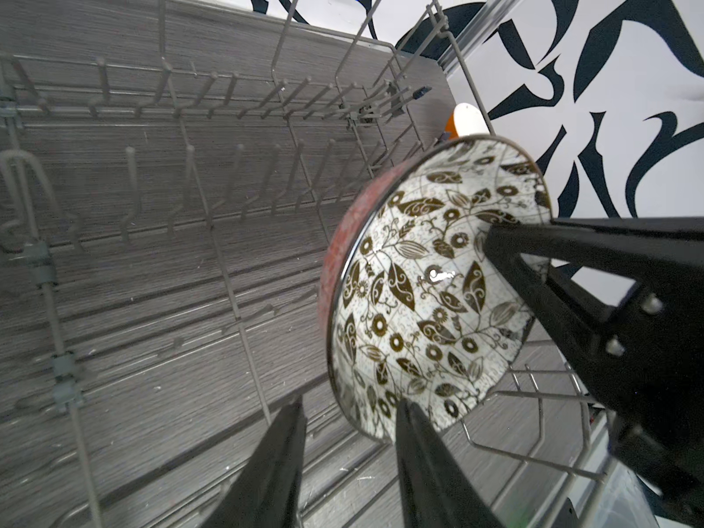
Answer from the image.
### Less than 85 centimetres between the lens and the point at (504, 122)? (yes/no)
yes

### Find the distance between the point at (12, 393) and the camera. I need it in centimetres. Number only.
19.1

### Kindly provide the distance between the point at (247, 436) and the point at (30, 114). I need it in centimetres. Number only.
31.0

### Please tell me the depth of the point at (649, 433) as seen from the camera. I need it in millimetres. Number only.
101

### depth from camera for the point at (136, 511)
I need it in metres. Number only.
0.208

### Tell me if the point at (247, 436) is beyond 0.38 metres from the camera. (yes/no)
no

